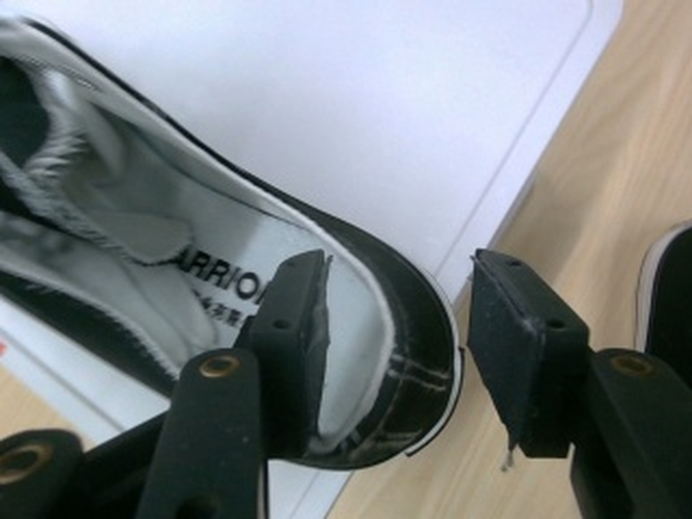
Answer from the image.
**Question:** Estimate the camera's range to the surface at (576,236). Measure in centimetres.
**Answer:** 31.4 centimetres

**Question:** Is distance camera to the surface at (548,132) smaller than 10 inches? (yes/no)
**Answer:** yes

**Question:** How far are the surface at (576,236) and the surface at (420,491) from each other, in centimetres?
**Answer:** 20.0 centimetres

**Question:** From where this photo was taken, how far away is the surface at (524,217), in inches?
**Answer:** 12.7 inches

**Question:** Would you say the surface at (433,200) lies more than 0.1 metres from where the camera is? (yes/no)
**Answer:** yes

